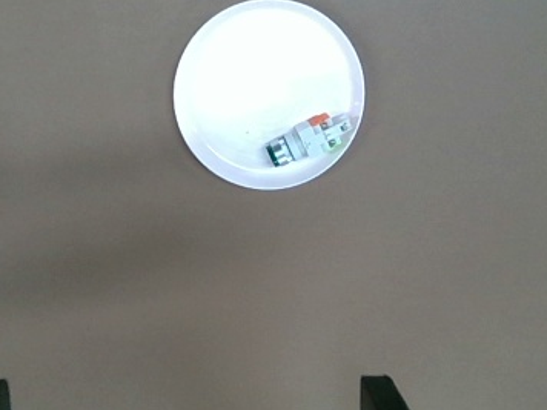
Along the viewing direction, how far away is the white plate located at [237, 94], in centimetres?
58.4 cm
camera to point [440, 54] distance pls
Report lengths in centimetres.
58.7 cm
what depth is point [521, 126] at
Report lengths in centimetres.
61.1 cm
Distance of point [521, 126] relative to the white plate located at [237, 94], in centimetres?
28.6 cm
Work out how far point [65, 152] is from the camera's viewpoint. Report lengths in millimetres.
593 mm
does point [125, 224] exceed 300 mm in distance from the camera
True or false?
true
